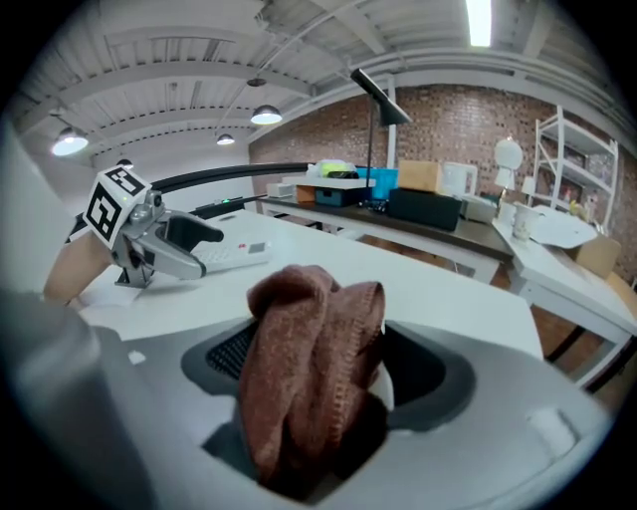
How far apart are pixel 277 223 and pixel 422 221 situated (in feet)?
1.278

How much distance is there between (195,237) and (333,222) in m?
0.455

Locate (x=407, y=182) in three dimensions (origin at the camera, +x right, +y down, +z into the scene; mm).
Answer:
(258, -195, 387)

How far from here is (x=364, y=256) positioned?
21.6cm

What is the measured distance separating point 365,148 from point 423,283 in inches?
115.01

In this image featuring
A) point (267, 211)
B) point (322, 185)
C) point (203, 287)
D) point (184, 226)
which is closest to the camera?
point (203, 287)

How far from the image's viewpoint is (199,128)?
3.468 metres

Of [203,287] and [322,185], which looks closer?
[203,287]

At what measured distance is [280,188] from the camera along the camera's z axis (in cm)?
84.5

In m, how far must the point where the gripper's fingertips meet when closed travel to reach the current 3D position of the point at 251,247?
0.154

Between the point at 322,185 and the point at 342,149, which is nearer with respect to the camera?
the point at 322,185

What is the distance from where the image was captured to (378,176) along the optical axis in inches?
25.81

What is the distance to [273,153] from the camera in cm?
420.6

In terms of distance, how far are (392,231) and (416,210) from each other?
0.297 feet

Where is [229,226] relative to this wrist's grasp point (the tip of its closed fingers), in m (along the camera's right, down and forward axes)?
(-0.247, -0.116, 0.276)

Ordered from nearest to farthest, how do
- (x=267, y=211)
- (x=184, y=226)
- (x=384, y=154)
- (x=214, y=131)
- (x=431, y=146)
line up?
(x=184, y=226) < (x=267, y=211) < (x=431, y=146) < (x=384, y=154) < (x=214, y=131)

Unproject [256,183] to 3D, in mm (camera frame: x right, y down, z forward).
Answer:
(-2652, -2709, 5699)

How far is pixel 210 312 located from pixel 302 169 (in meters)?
1.287

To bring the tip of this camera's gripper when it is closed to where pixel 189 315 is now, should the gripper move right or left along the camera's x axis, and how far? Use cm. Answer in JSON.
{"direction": "left", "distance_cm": 12.9}

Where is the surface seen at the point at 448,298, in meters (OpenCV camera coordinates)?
(0.144, 0.055, 0.134)

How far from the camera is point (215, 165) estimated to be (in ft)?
14.530

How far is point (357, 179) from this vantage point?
1.678 feet

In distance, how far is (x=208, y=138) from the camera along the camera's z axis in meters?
3.842

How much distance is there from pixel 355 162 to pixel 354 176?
2529 millimetres

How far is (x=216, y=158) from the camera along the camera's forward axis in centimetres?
435.5

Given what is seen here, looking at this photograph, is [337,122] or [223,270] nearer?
[223,270]
